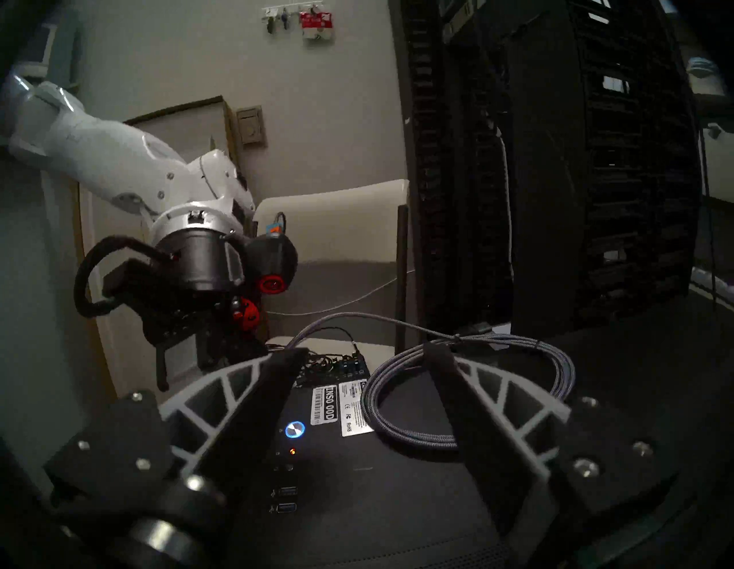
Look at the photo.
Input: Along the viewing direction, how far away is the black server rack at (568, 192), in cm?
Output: 30.8 cm
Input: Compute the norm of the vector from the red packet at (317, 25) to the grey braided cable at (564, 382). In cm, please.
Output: 115.7 cm
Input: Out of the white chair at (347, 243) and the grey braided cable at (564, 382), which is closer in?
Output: The grey braided cable
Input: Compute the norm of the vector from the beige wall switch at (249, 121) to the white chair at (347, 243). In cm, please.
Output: 56.3 cm
